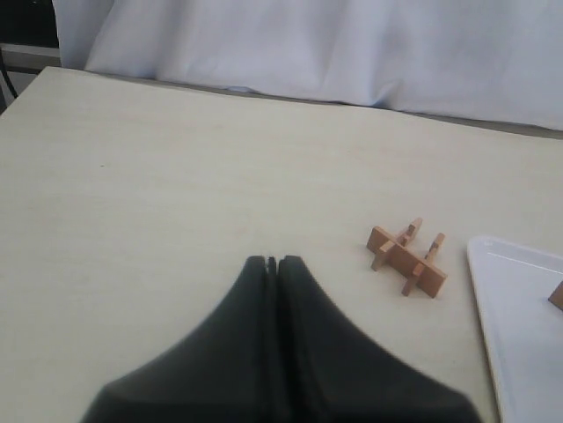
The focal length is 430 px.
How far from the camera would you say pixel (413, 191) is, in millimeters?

497 mm or so.

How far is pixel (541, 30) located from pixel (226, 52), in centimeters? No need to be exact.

Just about 43 cm.

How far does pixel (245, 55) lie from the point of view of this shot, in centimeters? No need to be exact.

It's 62 cm away.

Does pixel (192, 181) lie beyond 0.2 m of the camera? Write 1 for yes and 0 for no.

1

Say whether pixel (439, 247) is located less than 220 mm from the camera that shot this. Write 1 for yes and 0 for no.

0

